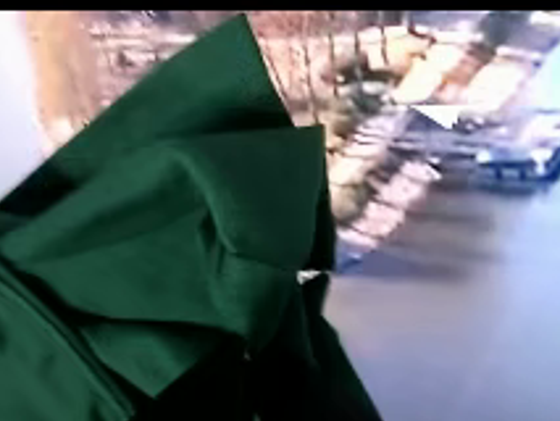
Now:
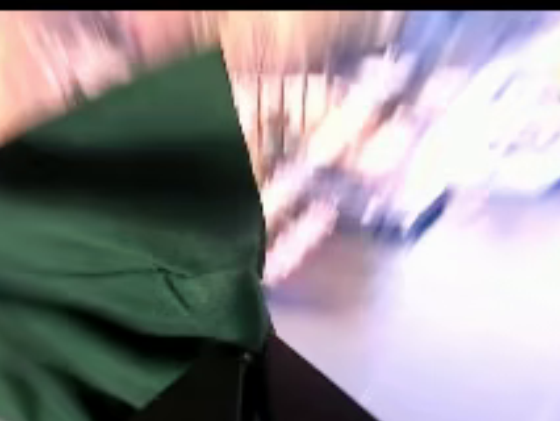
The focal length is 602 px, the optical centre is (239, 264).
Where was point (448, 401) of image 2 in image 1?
out of view
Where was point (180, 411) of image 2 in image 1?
on the gripper
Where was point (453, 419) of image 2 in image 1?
out of view
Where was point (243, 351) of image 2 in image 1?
on the gripper
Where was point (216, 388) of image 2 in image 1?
on the gripper
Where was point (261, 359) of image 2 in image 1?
on the gripper
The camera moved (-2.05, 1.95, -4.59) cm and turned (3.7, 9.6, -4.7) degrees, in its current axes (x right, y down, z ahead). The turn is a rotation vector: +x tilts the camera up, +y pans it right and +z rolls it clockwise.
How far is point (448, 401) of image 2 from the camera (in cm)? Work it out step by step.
Same point in image 1: out of view, so can't triangulate
Estimated depth ≈ 26.3 cm
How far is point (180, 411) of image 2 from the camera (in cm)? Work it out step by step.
Same point in image 1: it moves with the camera, so can't triangulate
Estimated depth ≈ 11.2 cm
